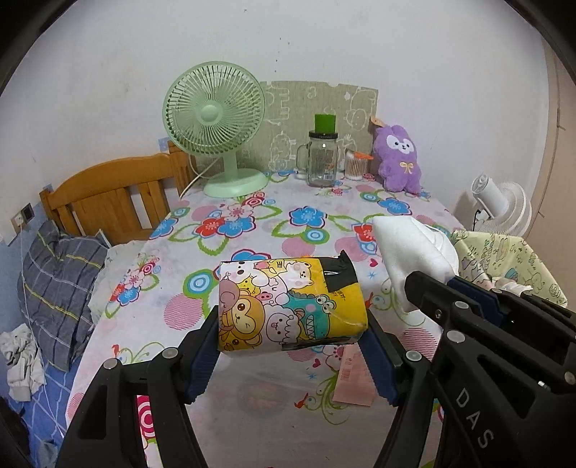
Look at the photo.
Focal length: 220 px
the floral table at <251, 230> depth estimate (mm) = 392
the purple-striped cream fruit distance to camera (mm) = Purple-striped cream fruit not found
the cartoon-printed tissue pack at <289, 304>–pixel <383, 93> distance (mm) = 691
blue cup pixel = Can't see any blue cup
